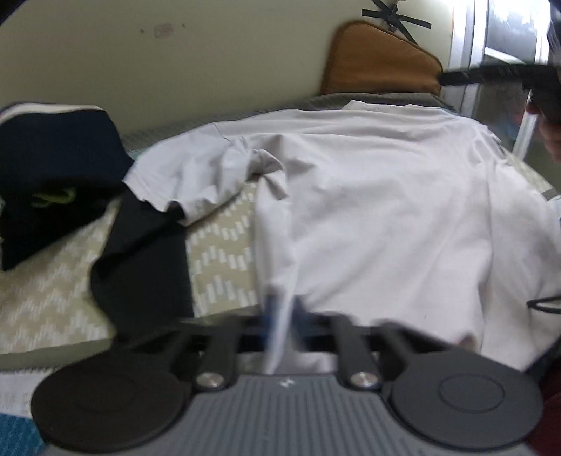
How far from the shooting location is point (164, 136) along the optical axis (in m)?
0.414

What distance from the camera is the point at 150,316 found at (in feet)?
0.492

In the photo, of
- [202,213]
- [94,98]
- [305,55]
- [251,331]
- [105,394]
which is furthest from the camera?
[305,55]

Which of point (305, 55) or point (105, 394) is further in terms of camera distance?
point (305, 55)

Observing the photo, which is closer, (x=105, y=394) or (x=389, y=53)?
(x=105, y=394)

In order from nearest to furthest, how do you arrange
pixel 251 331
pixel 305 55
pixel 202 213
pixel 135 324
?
pixel 251 331, pixel 135 324, pixel 202 213, pixel 305 55

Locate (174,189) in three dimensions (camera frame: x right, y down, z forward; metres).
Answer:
(-0.115, -0.050, 0.244)

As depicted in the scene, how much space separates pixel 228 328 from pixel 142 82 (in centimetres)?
46.4

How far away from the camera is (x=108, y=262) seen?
0.173 m

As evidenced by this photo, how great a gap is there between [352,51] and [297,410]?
56.7 cm

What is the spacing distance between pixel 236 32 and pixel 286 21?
0.097m

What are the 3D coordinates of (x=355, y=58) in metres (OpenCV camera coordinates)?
(0.138, -0.365, 0.423)

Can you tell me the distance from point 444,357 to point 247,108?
19.58 inches

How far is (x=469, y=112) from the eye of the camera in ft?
1.768

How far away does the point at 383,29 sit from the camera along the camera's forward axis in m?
0.395

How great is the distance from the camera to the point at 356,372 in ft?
0.200

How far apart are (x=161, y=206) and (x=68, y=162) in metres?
0.131

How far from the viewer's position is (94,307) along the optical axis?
0.147 m

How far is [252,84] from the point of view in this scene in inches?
16.65

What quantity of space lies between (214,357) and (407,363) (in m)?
0.055

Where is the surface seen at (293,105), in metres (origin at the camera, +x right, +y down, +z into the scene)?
(0.014, -0.266, 0.470)

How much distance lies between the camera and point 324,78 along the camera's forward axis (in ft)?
1.484

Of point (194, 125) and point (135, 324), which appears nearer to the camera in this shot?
point (135, 324)
